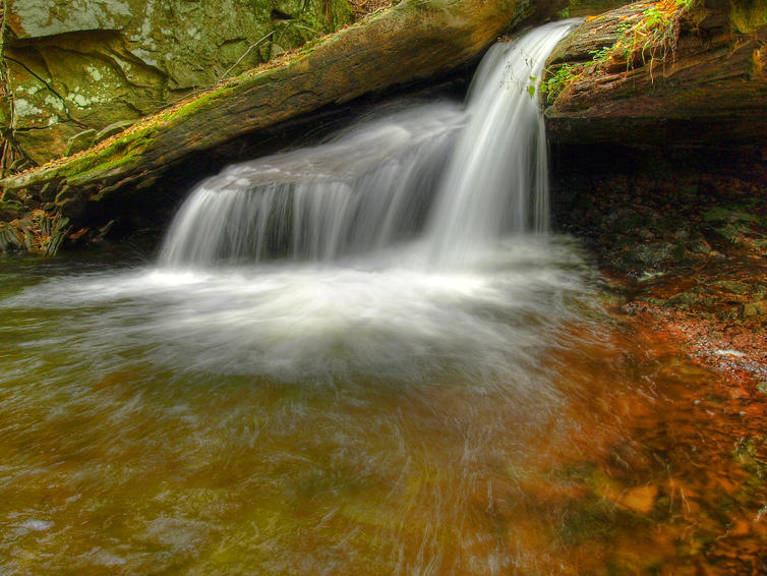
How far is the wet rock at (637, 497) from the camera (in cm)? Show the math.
Edge pixels: (621, 500), (655, 500)
Actual size ~ 13.1 cm
Size in pixels = 655 - 621 = 34 px
Focal length ~ 450 px
Depth = focal length * actual size / size in pixels = 450 * 13.1 / 34 = 173.4 cm
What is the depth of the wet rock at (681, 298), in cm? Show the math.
Edge pixels: (665, 300), (700, 298)
Actual size ~ 26.6 cm
Size in pixels = sqrt((700 - 665)**2 + (300 - 298)**2) = 35 px
Depth = focal length * actual size / size in pixels = 450 * 26.6 / 35 = 342.0 cm
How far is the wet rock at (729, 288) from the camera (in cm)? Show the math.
Edge pixels: (716, 281), (750, 292)
Actual size ~ 26.1 cm
Size in pixels = sqrt((750 - 716)**2 + (292 - 281)**2) = 36 px
Depth = focal length * actual size / size in pixels = 450 * 26.1 / 36 = 326.2 cm
